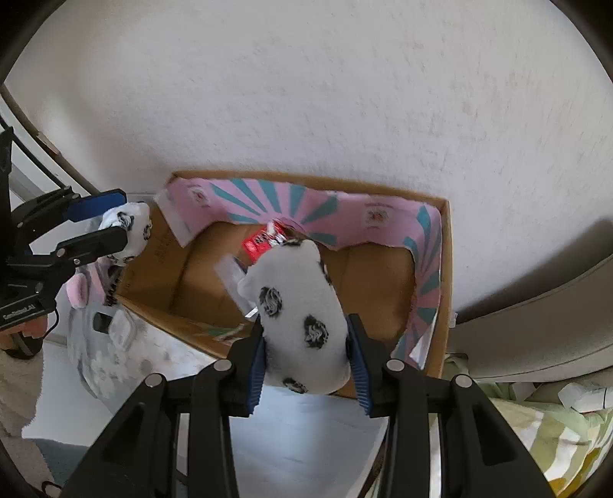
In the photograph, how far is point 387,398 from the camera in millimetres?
65

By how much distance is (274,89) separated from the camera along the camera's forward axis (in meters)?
0.15

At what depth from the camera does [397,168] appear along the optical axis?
193 mm

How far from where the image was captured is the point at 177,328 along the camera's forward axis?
16.7cm

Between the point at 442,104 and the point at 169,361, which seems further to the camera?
the point at 169,361

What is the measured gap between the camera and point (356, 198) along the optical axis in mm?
200

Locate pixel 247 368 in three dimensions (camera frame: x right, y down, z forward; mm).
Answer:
(-21, 40, 78)

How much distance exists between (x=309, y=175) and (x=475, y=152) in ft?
0.54

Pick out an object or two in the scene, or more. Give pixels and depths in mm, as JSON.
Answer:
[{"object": "pale floral cloth", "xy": [115, 345], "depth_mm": 277}, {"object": "red packet", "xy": [262, 241], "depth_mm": 258}]

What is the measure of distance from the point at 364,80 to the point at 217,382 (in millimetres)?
192

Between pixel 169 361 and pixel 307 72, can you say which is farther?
pixel 169 361

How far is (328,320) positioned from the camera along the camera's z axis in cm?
9.5

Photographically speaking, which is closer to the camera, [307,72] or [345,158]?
[307,72]

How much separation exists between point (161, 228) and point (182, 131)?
0.12 metres

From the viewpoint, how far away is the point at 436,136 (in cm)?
14.9

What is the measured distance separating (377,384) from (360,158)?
0.612ft

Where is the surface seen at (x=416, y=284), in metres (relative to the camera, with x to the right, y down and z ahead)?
(0.113, 0.024, 0.218)

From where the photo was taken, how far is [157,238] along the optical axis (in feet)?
0.81
